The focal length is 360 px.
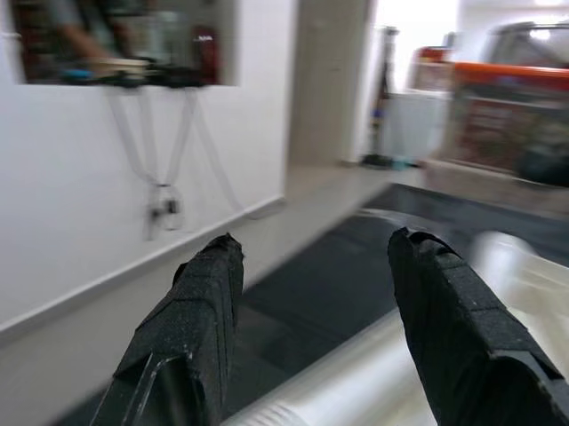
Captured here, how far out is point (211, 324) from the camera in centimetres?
6.9

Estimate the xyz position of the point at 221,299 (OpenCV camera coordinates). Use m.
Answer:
(-0.014, 0.020, 0.078)

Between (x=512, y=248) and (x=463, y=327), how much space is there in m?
0.40

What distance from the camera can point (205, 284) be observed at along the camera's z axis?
0.07 m

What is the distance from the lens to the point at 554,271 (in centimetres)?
40.1

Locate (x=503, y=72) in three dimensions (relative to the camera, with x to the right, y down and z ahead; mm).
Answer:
(557, -355, 937)

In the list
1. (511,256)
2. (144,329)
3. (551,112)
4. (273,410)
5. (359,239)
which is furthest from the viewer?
(551,112)

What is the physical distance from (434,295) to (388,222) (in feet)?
1.83

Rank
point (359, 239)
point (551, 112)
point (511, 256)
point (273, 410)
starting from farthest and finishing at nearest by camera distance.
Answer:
point (551, 112) > point (359, 239) > point (511, 256) > point (273, 410)

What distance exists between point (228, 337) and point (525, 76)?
43.24 inches

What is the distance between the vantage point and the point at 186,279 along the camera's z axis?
7.7cm

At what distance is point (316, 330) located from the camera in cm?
35.9

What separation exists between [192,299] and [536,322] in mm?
395

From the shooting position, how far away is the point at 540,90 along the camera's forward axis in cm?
91.0

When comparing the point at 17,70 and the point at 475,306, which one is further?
the point at 17,70

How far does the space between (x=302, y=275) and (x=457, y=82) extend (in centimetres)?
83.8

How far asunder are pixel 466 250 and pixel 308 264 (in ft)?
0.80

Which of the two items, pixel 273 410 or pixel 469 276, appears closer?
pixel 469 276

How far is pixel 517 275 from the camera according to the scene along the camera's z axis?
0.40 meters

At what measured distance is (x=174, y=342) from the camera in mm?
61

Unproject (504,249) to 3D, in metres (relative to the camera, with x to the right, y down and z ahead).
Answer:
(0.239, 0.045, 0.401)

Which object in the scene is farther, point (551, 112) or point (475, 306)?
point (551, 112)

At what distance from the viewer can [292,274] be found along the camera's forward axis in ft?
1.47
